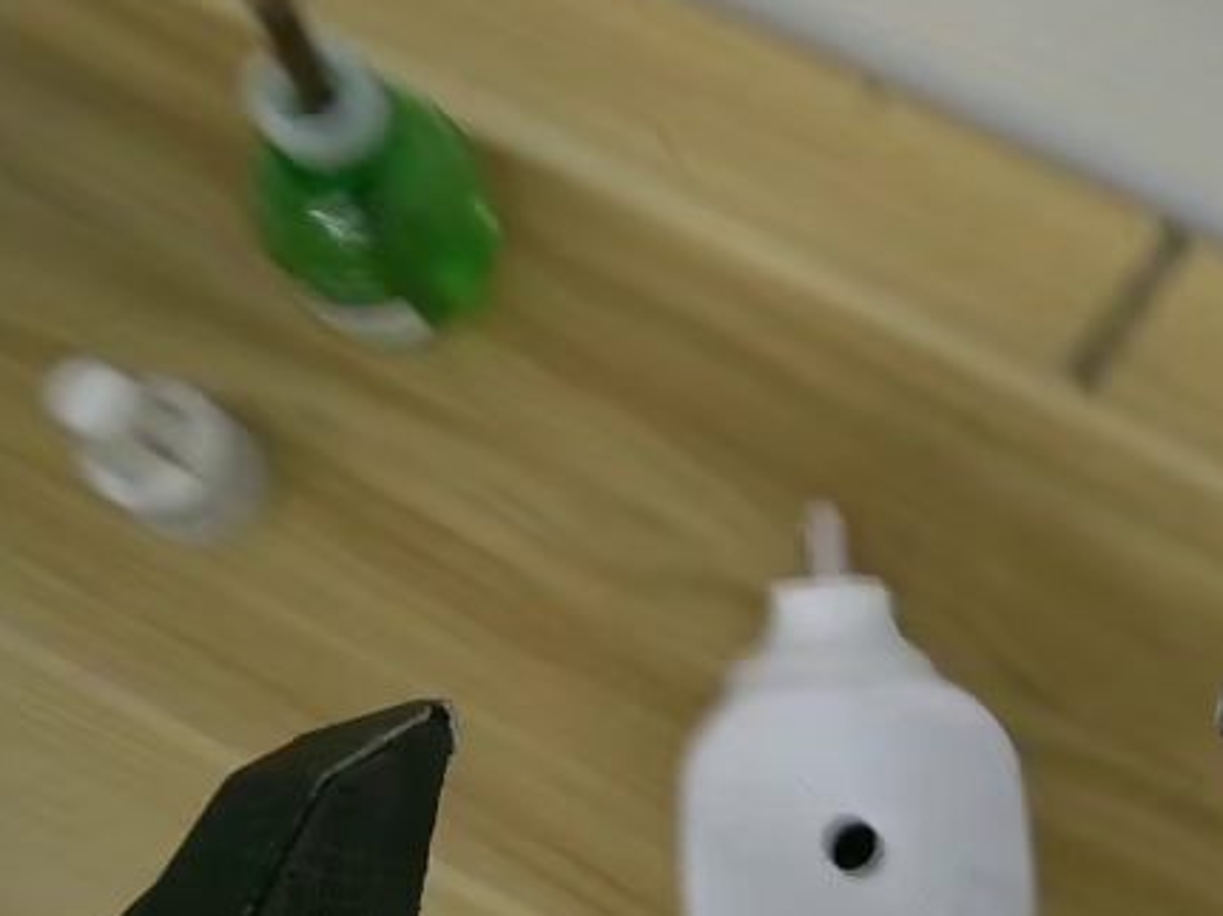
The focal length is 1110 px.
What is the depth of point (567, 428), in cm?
23.1
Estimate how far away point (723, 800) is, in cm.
17.2
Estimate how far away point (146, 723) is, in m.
0.21
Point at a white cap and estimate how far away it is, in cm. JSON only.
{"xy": [95, 399], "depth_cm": 18.7}
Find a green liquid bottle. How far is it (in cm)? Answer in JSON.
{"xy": [371, 203], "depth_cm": 19.7}
